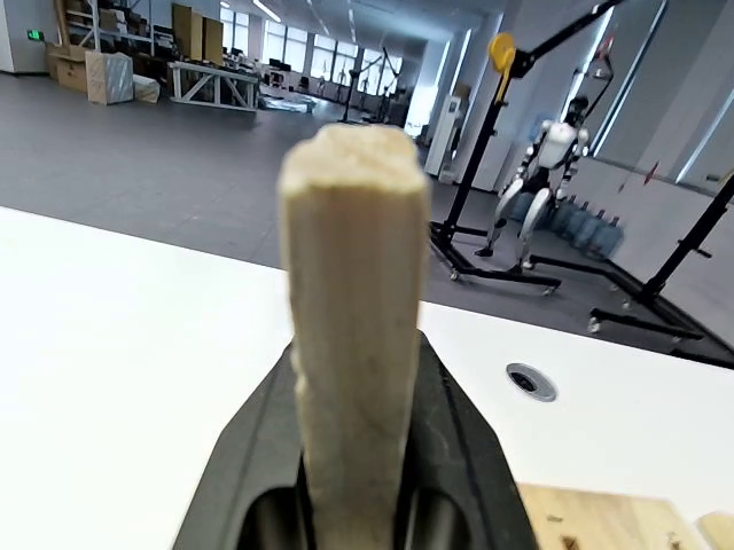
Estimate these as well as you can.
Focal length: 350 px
Tell me: the crossbar at pixel column 350, row 298 or point column 108, row 462, which is nearer the camera? Answer: crossbar at pixel column 350, row 298
depth from camera for point column 672, row 526
In centimetres, please. Roughly is fine. Just the number. Answer: 24
camera to point column 647, row 356 distance pls
In centimetres, please. Roughly is fine. Just the number. Answer: 52
